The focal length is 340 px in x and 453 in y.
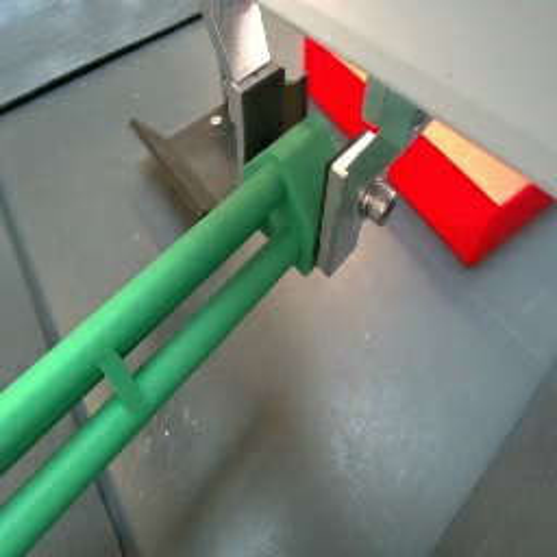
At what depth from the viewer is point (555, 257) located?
25.5 centimetres

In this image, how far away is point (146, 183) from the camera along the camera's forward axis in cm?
31.7

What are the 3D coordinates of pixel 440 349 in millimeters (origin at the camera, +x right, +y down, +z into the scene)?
(112, 34, 226)

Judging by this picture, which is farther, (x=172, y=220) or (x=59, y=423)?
(x=172, y=220)

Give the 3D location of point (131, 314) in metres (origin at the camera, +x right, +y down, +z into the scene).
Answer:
(-0.043, 0.008, 0.105)

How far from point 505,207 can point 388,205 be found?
0.158 metres

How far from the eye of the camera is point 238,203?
0.406 ft

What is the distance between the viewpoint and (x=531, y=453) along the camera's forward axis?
17.5cm

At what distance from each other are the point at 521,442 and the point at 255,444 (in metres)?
0.147

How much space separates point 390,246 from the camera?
26.8 centimetres

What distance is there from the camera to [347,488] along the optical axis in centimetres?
18.9

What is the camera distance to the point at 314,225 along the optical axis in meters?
0.134

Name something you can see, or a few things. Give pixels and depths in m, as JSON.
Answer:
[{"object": "prongs", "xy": [172, 364], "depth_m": 0.114}, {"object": "board", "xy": [434, 177], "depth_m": 0.255}]

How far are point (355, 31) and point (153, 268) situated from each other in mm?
78

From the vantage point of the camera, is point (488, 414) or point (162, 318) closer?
point (162, 318)

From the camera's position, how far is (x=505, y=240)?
26.5 cm

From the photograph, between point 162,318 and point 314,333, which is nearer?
point 162,318

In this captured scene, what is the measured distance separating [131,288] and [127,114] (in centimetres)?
31.9
